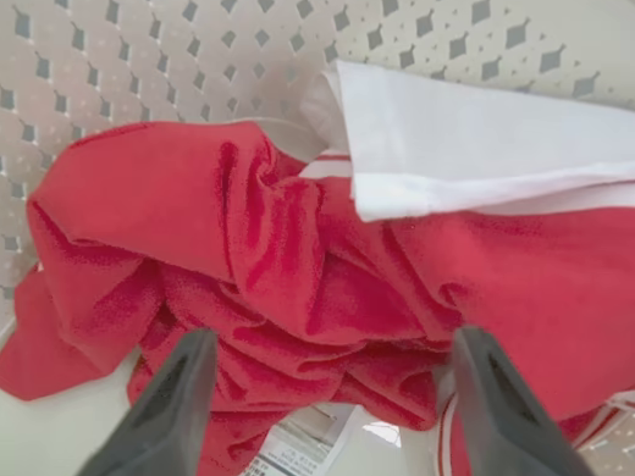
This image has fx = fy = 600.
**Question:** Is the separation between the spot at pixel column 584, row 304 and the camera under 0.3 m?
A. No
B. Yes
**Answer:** B. Yes

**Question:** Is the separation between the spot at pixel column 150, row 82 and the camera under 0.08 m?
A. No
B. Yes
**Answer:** A. No

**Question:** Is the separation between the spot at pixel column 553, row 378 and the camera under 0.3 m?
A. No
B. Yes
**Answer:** B. Yes

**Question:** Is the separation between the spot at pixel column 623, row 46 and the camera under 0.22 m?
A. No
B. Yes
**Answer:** B. Yes

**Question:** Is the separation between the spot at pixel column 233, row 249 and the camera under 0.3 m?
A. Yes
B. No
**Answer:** A. Yes

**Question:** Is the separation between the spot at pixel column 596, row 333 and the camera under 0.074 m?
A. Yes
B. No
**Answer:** B. No

